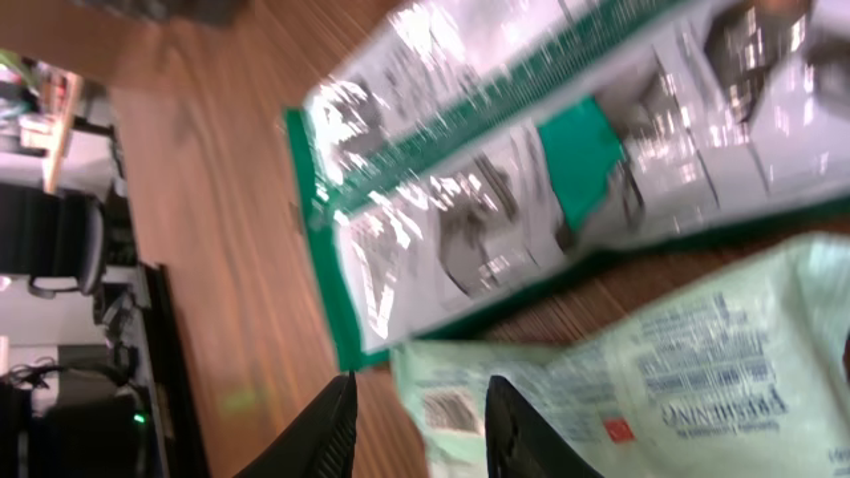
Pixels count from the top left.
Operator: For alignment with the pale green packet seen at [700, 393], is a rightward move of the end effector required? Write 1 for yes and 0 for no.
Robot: 1
